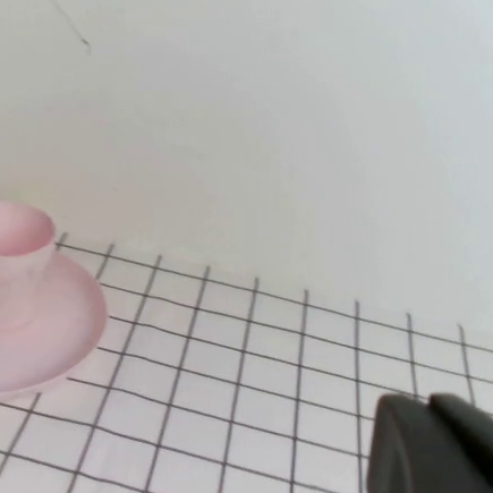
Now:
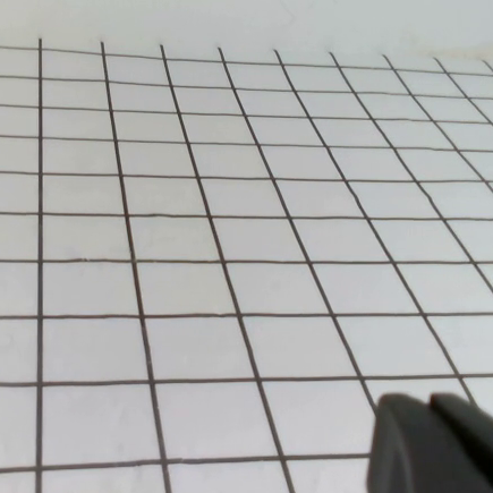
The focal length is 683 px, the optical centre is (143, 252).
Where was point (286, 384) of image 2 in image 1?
out of view
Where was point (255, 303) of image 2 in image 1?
out of view
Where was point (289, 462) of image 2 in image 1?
out of view
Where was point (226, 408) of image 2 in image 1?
out of view
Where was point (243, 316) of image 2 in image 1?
out of view
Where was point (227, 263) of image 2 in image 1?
out of view
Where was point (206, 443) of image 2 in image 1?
out of view
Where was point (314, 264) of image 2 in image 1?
out of view
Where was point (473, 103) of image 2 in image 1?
out of view
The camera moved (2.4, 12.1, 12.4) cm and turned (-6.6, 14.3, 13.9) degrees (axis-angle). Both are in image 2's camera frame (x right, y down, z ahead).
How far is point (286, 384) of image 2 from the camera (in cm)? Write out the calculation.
Same point in image 1: out of view, so can't triangulate
Estimated depth ≈ 34.2 cm
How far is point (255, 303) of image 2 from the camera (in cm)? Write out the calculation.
Same point in image 1: out of view, so can't triangulate
Estimated depth ≈ 38.4 cm
